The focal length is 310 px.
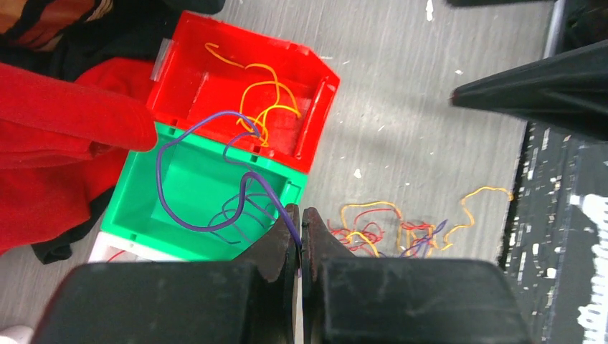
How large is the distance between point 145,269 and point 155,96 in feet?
1.049

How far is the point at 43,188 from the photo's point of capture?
25.0 centimetres

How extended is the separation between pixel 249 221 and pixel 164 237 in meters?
0.100

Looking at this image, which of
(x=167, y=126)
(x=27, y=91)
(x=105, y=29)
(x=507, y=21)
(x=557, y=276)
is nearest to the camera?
(x=27, y=91)

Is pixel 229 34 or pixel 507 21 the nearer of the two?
pixel 229 34

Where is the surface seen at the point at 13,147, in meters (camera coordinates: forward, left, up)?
(0.174, 0.165, 0.015)

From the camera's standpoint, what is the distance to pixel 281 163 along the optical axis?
32.1 cm

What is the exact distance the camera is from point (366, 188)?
385 millimetres

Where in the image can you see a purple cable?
(160, 188)

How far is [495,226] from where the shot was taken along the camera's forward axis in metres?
0.381

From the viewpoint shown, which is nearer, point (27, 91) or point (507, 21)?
point (27, 91)

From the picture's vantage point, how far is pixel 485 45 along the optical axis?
0.396 metres

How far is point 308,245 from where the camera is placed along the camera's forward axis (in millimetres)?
94

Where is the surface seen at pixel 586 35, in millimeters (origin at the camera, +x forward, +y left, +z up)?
(365, -337, 165)

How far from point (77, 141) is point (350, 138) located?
279mm

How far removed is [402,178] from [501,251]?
15.1 centimetres

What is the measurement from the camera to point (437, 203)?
1.257 ft

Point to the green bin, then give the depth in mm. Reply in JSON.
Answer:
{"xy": [193, 188], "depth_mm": 384}

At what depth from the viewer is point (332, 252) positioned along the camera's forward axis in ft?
0.290
